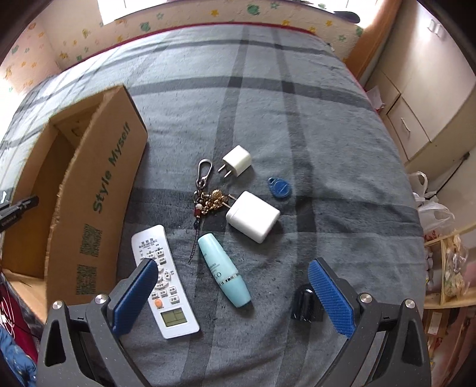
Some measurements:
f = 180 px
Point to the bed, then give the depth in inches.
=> column 297, row 103, 12.1 in
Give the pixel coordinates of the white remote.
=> column 163, row 282
